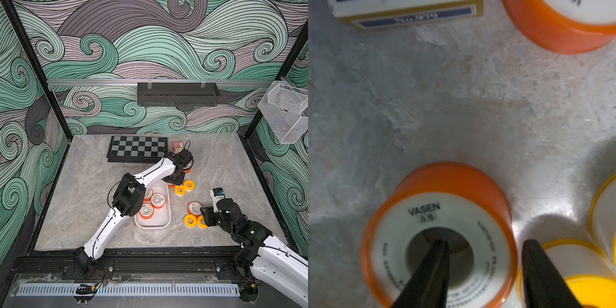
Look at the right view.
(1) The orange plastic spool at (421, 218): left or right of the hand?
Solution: left
